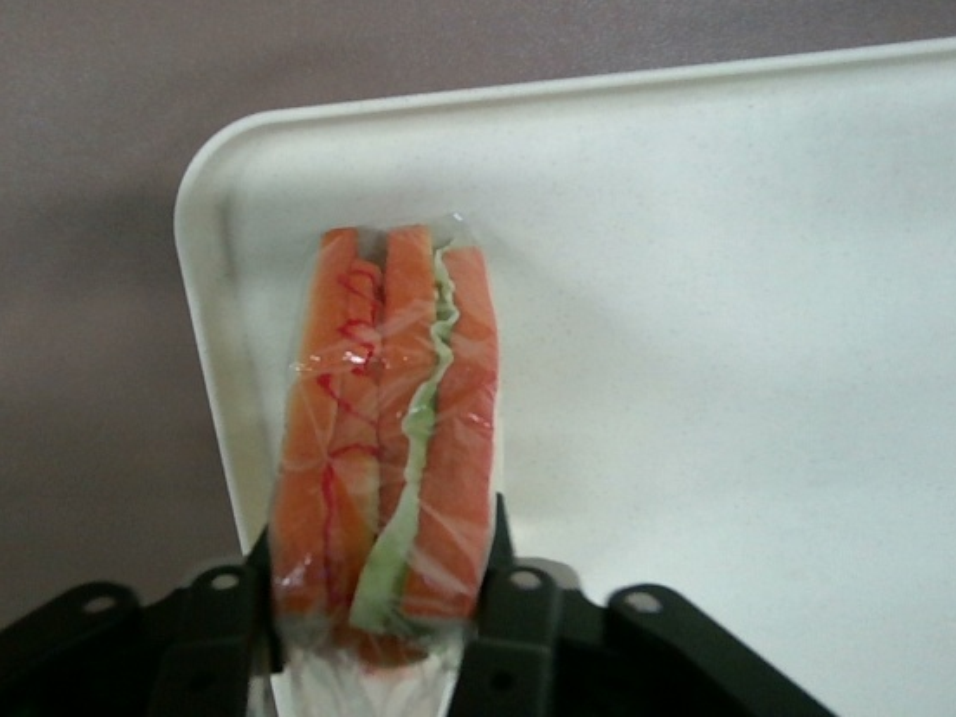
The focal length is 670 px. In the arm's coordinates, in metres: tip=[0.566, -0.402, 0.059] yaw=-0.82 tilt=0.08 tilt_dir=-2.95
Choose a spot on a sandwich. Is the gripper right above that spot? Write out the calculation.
Sandwich: at (390, 447)
Where the gripper would land: (396, 525)
Offset right in the image ~ 0.003 m
Offset up in the image ~ 0.029 m
Image right, in the arm's axes = (cos(yaw), sin(yaw)) = (cos(-0.82), sin(-0.82)) = (0.682, -0.731)
Image up, in the arm's axes = (-sin(yaw), cos(yaw)) = (0.731, 0.682)
Move = offset right * image right + offset up * image up = 0.003 * (0.682, -0.731) + 0.029 * (0.731, 0.682) = (0.023, 0.018) m
Goal = tip + move = (0.566, -0.402) + (0.023, 0.018) = (0.589, -0.384) m
Length of the move = sqrt(0.023**2 + 0.018**2) = 0.029 m
Lined up (within 0.02 m)? 0.029 >= 0.02, so no
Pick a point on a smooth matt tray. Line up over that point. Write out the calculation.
Smooth matt tray: at (719, 335)
Where the gripper would land: (396, 525)
Offset right in the image ~ 0.094 m
Offset up in the image ~ 0.032 m
Image right, in the arm's axes = (cos(yaw), sin(yaw)) = (cos(-0.82), sin(-0.82)) = (0.682, -0.731)
Image up, in the arm's axes = (-sin(yaw), cos(yaw)) = (0.731, 0.682)
Move = offset right * image right + offset up * image up = 0.094 * (0.682, -0.731) + 0.032 * (0.731, 0.682) = (0.087, -0.047) m
Goal = tip + move = (0.566, -0.402) + (0.087, -0.047) = (0.653, -0.449) m
Length of the move = sqrt(0.087**2 + (-0.047)**2) = 0.099 m
Lined up to begin with (within 0.02 m)? 0.099 >= 0.02, so no
